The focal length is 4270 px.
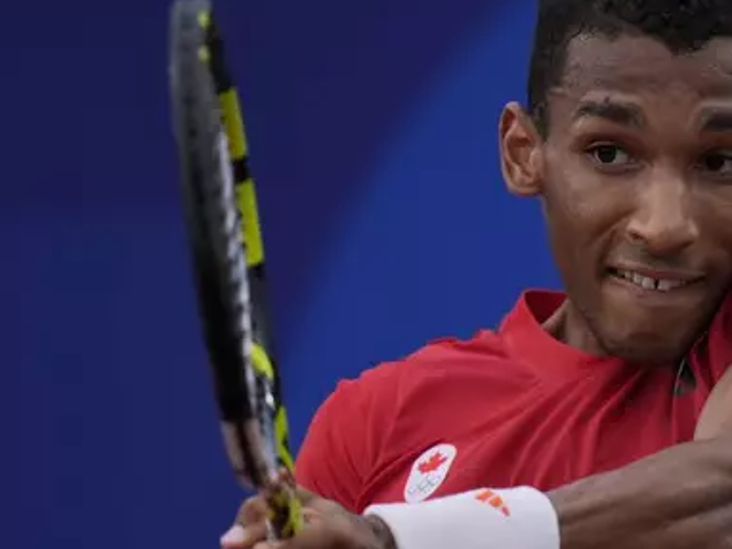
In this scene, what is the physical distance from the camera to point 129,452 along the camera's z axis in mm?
8032

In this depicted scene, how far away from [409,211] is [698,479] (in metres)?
3.77

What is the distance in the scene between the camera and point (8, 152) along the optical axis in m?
8.10

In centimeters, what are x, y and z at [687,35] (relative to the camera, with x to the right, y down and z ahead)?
(36, -26, 473)

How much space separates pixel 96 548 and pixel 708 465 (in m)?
4.06

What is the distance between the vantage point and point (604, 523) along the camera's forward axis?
4003 millimetres

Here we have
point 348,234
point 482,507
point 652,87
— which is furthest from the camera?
point 348,234

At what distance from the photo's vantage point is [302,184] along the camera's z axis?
8005 millimetres

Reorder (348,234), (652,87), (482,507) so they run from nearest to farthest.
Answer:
(482,507) < (652,87) < (348,234)

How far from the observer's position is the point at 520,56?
302 inches

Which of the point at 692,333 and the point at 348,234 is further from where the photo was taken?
the point at 348,234

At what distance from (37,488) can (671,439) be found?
11.0ft

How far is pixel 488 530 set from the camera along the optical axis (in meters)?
3.93

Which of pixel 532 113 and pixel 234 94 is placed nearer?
pixel 234 94

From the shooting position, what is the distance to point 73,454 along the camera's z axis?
8.06m

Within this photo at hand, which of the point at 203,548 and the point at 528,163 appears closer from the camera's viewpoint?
the point at 528,163

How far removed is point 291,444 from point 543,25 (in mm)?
2698

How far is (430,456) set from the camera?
5217mm

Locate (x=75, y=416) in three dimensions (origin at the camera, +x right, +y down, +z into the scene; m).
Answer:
(-0.55, 0.27, 8.07)

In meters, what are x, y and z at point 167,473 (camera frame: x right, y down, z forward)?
(-0.37, 0.37, 8.01)

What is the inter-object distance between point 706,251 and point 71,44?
139 inches

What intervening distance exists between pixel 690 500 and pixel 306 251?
156 inches

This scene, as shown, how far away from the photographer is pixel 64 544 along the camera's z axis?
8.03 metres
